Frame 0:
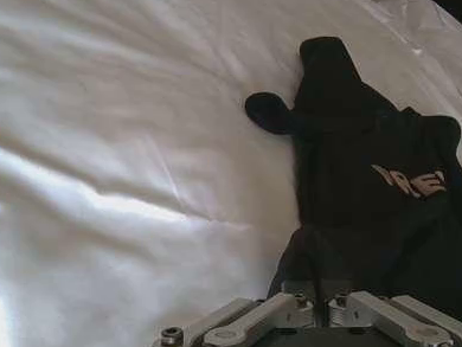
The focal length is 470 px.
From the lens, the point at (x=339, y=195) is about 44.8 centimetres away.
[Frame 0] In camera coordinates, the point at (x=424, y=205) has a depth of 53.1 centimetres.
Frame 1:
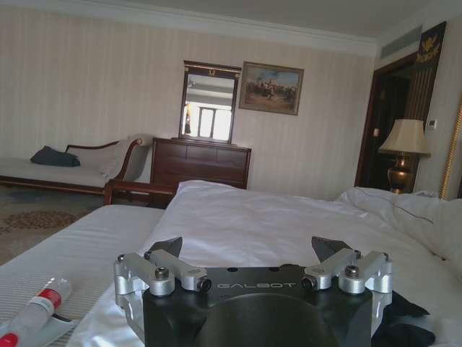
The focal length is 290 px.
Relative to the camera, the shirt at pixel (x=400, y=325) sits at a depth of 51.2 centimetres.
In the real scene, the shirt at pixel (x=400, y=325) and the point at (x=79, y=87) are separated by 404.7 centimetres, point to point.
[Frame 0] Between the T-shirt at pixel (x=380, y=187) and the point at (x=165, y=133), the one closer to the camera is the point at (x=165, y=133).
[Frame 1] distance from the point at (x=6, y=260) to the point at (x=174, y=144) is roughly 188.6 centimetres
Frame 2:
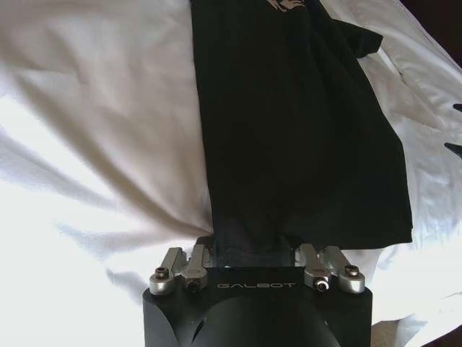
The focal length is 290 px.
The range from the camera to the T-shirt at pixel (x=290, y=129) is 27.4 centimetres.
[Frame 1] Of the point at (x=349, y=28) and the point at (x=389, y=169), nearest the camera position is the point at (x=389, y=169).
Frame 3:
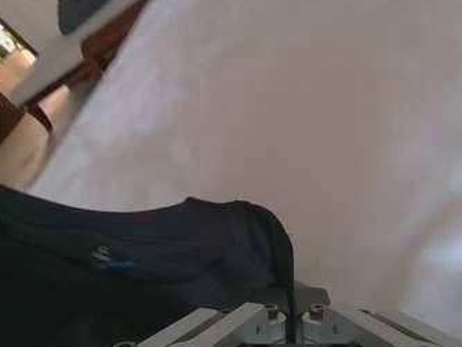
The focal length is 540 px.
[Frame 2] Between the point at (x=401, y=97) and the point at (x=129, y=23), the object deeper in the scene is the point at (x=401, y=97).
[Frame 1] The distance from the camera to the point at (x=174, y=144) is 327.1 centimetres.
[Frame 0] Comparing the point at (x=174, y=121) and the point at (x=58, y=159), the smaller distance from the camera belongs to the point at (x=58, y=159).
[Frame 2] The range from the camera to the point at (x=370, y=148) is 32.1 centimetres.
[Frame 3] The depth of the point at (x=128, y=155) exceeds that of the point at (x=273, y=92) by 12.0 centimetres.
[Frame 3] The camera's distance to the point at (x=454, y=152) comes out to 31.3 centimetres.
